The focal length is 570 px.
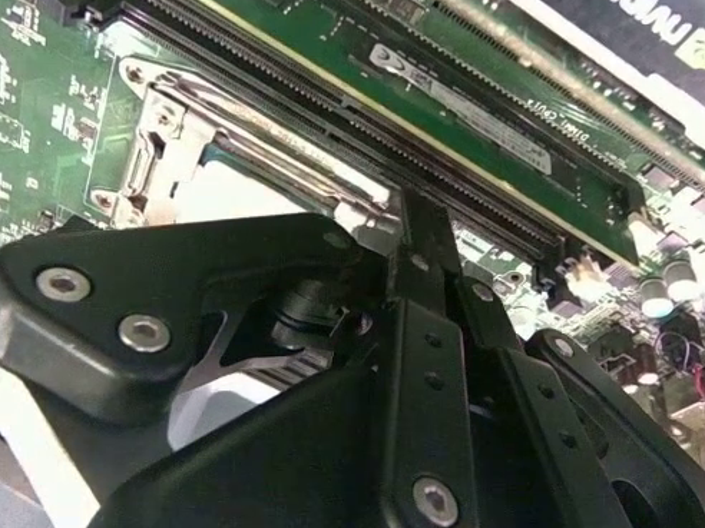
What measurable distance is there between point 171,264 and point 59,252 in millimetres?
15

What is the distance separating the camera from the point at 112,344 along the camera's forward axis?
0.227 feet

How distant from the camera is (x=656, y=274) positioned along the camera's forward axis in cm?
16.3

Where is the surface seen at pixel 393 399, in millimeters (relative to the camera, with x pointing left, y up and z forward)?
(-5, -18, 75)

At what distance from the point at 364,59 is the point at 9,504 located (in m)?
0.19

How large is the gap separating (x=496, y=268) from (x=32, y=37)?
0.15m

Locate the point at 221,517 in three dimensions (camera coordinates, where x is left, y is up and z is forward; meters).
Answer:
(0.013, -0.026, 0.059)

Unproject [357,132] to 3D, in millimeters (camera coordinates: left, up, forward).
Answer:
(-1, 36, 154)

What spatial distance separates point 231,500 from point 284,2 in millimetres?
97

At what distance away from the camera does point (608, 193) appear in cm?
13.7

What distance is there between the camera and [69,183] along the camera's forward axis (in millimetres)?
198

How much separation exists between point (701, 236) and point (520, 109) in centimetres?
6.4

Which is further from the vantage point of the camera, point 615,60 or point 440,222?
point 440,222

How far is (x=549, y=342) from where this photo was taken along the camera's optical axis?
0.380ft

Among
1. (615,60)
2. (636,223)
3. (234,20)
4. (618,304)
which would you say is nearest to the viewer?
(615,60)

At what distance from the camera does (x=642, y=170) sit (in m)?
0.14

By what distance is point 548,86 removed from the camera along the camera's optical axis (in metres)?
0.13

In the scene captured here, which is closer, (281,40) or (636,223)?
(281,40)

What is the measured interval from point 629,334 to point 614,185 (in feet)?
0.21

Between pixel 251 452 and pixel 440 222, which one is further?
pixel 440 222

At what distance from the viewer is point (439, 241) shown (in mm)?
133

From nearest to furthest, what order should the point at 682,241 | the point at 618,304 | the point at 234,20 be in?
the point at 234,20 < the point at 682,241 < the point at 618,304

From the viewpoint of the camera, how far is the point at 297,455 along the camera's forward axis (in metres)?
0.07
